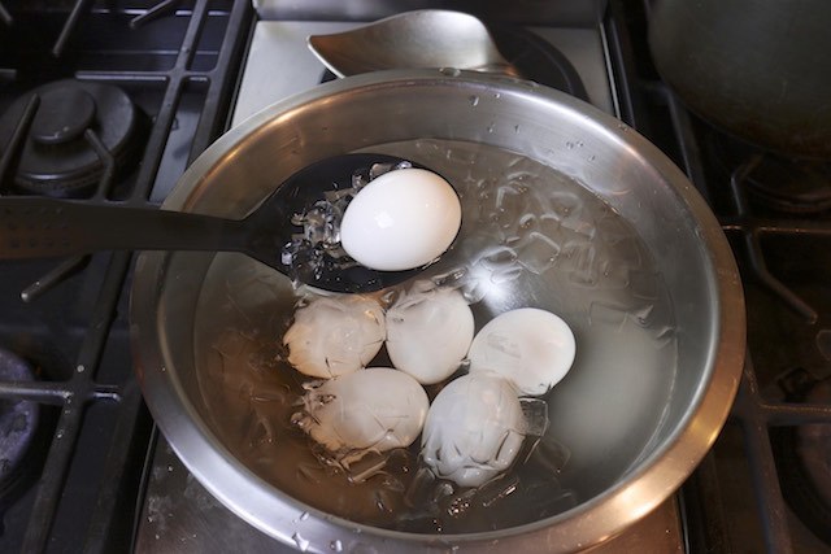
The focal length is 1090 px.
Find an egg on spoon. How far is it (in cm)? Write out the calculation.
Position in the image: (401, 221)
Opposite edges: (342, 245), (457, 196)
Apparent size = sqrt((457 - 342)^2 + (245 - 196)^2) = 125 px
Physical size: about 5.8 cm
Depth = focal length * physical size / apparent size = 1090 * 5.8 / 125 = 50.6 cm
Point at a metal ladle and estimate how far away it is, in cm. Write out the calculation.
Position in the image: (412, 46)
Opposite edges: (310, 46), (495, 46)
Apparent size = 495 - 310 = 185 px
Physical size: about 10.1 cm
Depth = focal length * physical size / apparent size = 1090 * 10.1 / 185 = 59.5 cm
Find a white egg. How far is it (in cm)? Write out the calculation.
Position in the image: (365, 410)
Opposite edges: (295, 418), (429, 404)
Apparent size = sqrt((429 - 295)^2 + (418 - 404)^2) = 135 px
Physical size: about 5.9 cm
Depth = focal length * physical size / apparent size = 1090 * 5.9 / 135 = 47.6 cm
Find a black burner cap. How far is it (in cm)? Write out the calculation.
Position in the image: (62, 116)
Opposite edges: (33, 138), (90, 95)
Apparent size = sqrt((90 - 33)^2 + (138 - 95)^2) = 71 px
Physical size: about 3.7 cm
Depth = focal length * physical size / apparent size = 1090 * 3.7 / 71 = 56.8 cm
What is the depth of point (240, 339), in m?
0.498
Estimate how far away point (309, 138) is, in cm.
52.3
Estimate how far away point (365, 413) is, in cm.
47.5
